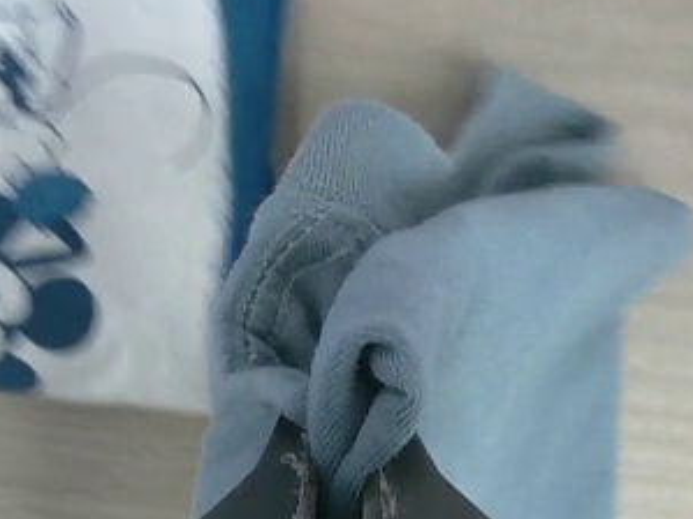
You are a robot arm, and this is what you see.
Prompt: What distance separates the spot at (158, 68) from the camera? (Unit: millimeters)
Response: 299 millimeters

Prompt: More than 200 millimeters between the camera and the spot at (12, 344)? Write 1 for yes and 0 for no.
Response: 1

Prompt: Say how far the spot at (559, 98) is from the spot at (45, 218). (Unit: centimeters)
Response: 18.4 centimeters

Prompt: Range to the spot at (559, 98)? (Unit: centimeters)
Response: 33.0 centimeters

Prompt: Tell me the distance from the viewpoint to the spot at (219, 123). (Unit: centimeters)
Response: 30.0 centimeters

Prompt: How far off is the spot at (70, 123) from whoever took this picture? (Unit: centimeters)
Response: 30.2 centimeters

